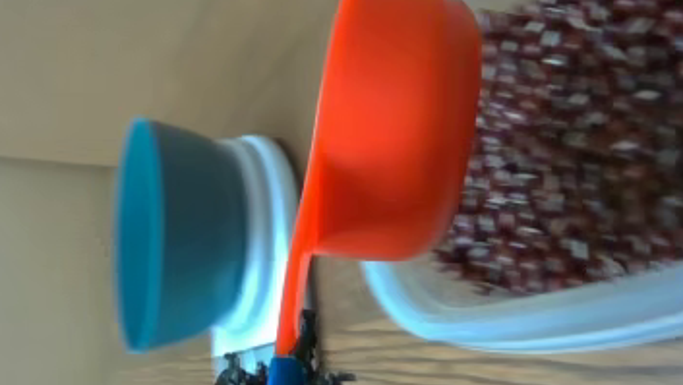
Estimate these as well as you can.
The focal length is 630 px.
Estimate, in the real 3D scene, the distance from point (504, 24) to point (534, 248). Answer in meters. 0.074 m.
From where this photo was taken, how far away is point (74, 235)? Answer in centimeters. 118.0 cm.
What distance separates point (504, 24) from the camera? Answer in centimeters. 21.1 cm.
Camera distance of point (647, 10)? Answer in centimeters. 18.1 cm.
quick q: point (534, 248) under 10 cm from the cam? No.
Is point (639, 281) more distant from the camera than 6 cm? Yes.
